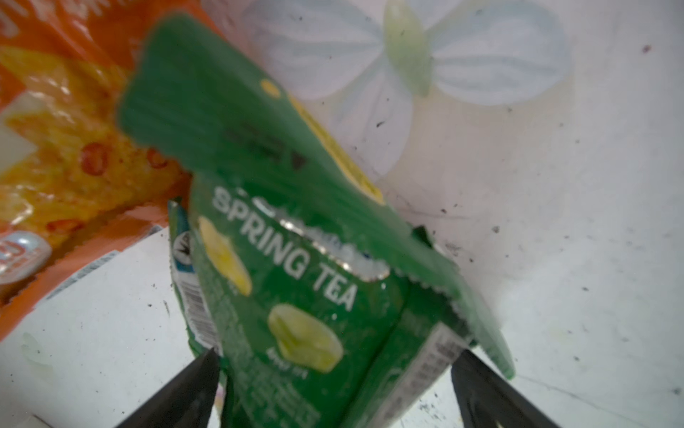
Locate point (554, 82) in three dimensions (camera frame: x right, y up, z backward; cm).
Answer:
(7.3, 4.5, -7.9)

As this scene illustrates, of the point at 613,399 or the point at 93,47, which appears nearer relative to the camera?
the point at 93,47

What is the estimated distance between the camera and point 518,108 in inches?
3.29

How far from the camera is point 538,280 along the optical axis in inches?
3.79

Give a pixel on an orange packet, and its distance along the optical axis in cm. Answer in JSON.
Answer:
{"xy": [55, 148], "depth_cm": 7.1}

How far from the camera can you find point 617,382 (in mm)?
99

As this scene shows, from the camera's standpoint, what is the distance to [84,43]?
65 millimetres

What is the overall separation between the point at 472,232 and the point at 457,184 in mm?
20

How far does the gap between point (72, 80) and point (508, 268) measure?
0.157 m

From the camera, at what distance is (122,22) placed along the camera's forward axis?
0.221 ft

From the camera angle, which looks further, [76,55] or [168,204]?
[168,204]

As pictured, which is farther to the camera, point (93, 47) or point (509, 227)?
point (509, 227)

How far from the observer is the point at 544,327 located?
0.329ft

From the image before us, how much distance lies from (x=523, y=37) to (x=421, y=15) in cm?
3.4

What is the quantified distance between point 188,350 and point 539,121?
0.219 meters

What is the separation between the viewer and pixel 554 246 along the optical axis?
0.092m

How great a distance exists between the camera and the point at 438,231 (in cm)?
10.1

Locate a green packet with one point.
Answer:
(296, 296)

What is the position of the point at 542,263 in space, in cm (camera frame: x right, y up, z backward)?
(8.2, -1.3, -9.4)
